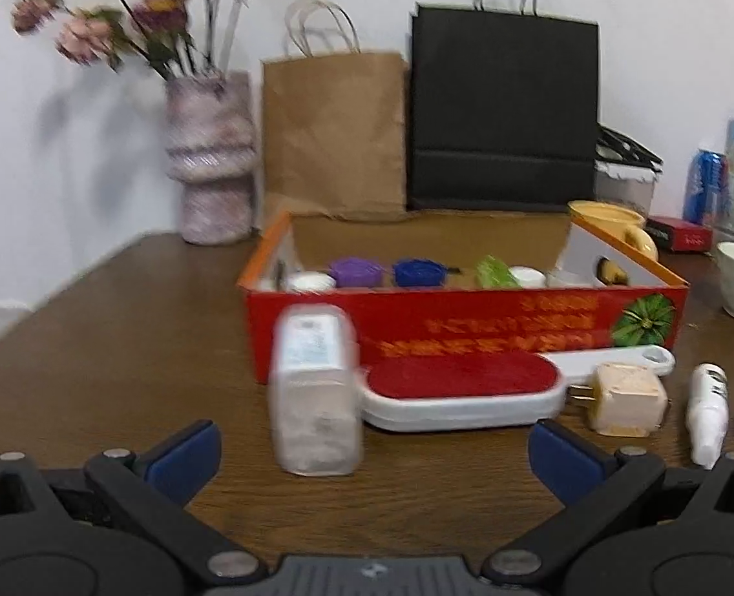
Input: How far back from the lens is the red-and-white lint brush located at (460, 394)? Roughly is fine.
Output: About 27 centimeters
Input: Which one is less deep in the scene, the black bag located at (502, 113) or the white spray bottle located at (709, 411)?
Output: The white spray bottle
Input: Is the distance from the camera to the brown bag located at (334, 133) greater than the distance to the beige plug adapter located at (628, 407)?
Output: Yes
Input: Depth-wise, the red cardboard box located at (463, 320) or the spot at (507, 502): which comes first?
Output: The spot at (507, 502)
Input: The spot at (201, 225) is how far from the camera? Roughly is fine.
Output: About 65 centimeters
